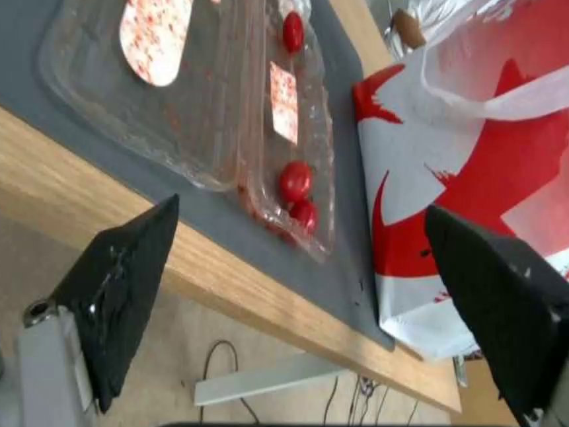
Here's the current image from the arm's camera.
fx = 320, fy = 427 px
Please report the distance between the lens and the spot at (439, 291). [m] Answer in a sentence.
The distance from the camera to the spot at (439, 291) is 0.336 m.
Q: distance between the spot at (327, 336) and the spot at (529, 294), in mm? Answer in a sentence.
The spot at (327, 336) and the spot at (529, 294) sit about 212 mm from each other.
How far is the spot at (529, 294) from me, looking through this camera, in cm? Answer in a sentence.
From the lens, the spot at (529, 294) is about 8.1 cm away.
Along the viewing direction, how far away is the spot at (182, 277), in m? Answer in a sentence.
The camera sees the spot at (182, 277) at a depth of 0.176 m.
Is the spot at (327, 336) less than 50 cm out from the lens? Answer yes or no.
yes
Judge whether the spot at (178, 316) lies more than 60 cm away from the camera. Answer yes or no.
yes
